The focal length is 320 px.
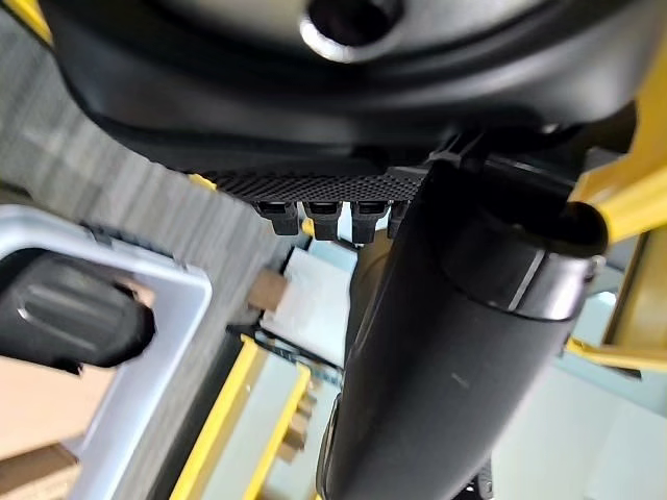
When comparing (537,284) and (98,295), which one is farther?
(98,295)

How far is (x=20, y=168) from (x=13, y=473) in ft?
1.828

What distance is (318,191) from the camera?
0.083 meters

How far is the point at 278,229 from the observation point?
5.70 inches

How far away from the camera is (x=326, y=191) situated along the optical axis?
0.083m

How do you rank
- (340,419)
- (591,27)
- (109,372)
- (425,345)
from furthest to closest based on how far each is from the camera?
(109,372) → (340,419) → (425,345) → (591,27)

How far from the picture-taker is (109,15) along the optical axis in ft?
0.128

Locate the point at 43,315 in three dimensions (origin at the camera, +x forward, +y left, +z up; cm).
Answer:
(39.4, 38.4, -6.6)

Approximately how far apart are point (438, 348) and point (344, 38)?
2.10 inches

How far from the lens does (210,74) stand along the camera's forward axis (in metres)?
0.045

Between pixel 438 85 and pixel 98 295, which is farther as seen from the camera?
pixel 98 295

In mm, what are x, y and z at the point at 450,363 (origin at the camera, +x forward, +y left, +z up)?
(62, -20, -20)

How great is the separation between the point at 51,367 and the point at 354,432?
0.560m

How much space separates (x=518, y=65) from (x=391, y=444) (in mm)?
78

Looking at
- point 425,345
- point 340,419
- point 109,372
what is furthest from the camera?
point 109,372

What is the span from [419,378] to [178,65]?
6.7 cm

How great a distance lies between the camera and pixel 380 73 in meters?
0.043

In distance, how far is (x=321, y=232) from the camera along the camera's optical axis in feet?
0.508

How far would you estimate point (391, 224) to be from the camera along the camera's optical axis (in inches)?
5.30

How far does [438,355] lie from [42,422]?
63.8 centimetres

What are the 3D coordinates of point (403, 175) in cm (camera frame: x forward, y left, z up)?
(7.2, -1.2, 2.0)

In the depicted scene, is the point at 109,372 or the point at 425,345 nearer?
the point at 425,345

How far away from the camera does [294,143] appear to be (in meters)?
0.054
